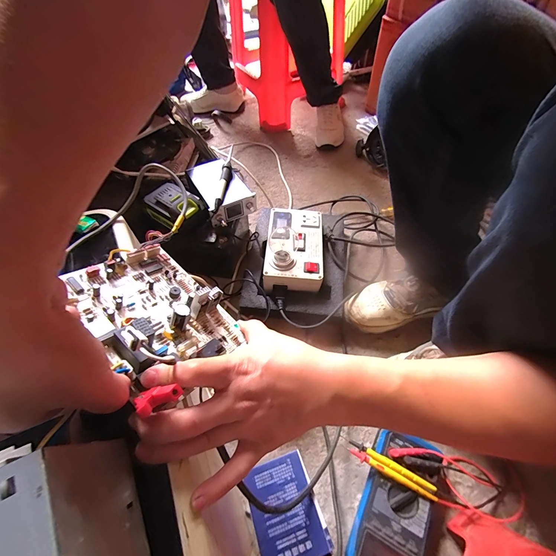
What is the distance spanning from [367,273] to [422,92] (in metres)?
0.44

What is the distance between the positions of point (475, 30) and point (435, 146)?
0.09m

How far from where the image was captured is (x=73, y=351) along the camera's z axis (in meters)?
0.15

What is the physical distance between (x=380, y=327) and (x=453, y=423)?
351 millimetres

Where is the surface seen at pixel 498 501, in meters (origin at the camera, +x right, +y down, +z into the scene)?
(0.329, 0.333, 0.420)

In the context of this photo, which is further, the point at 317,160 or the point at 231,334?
the point at 317,160

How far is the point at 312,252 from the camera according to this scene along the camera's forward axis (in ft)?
1.96

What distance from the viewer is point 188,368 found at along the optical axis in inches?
8.21

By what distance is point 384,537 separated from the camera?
381 mm

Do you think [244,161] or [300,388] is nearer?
[300,388]

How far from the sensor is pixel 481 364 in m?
0.24

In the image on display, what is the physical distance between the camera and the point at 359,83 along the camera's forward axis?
1211 millimetres

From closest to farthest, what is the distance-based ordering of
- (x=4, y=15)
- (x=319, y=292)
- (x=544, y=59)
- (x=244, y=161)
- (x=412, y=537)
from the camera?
1. (x=4, y=15)
2. (x=544, y=59)
3. (x=412, y=537)
4. (x=319, y=292)
5. (x=244, y=161)

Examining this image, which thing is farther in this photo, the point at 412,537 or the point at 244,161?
the point at 244,161

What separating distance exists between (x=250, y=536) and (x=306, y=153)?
0.98 m

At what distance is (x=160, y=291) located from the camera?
0.30m

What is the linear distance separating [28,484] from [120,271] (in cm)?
20.8

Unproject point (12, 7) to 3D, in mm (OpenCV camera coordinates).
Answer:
(-105, -107, 112)

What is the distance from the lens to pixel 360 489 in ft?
1.45

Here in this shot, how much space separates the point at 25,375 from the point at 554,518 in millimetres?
665

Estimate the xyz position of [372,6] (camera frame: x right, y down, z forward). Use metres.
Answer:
(0.313, -0.894, 0.929)

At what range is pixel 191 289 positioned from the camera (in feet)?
1.06

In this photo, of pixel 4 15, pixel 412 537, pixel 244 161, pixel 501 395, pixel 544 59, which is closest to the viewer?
pixel 4 15
